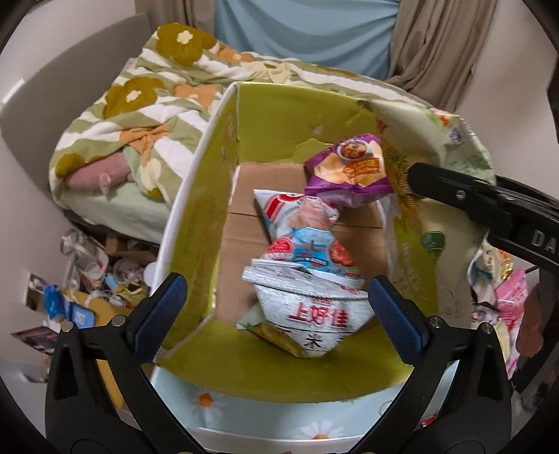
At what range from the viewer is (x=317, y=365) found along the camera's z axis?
13.6 centimetres

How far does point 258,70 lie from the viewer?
768 millimetres

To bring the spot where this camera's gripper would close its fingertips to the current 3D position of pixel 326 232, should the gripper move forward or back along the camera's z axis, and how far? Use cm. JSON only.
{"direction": "forward", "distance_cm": 5.9}

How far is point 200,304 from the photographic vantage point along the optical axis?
180 millimetres

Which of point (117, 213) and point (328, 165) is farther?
point (117, 213)

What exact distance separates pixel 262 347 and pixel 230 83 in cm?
92.7

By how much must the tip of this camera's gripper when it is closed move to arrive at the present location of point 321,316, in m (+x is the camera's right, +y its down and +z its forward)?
(0.030, 0.037, 0.007)

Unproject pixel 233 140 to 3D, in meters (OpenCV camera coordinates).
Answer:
(-0.059, -0.096, 0.265)

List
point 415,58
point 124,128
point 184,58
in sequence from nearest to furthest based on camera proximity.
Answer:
point 124,128 < point 184,58 < point 415,58

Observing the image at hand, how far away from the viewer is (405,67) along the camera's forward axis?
0.88 meters

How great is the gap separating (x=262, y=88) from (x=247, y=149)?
0.09 meters

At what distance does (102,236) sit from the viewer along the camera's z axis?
2.624ft

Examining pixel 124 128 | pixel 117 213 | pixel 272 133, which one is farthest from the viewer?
pixel 117 213

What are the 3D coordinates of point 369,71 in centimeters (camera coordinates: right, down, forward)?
(62.0, -98.5, 113.9)

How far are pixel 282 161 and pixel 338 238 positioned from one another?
14.1 centimetres

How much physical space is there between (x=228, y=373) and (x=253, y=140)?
277 millimetres

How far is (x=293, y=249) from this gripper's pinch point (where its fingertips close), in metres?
0.06

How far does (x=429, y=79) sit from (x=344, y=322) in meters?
1.50

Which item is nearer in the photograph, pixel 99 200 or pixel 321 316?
pixel 321 316

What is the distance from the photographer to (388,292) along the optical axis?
0.08m

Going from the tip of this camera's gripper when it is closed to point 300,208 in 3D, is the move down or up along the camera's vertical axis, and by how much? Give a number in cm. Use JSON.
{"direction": "up", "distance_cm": 4.1}

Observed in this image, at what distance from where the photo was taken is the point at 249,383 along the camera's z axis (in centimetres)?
9.9

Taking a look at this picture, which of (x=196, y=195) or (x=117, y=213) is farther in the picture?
(x=117, y=213)

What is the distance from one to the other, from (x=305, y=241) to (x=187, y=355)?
134mm

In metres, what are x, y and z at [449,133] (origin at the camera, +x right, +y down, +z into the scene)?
(0.090, -0.043, 0.080)

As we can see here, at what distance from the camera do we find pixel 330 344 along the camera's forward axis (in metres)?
0.14

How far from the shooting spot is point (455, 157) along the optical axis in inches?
3.28
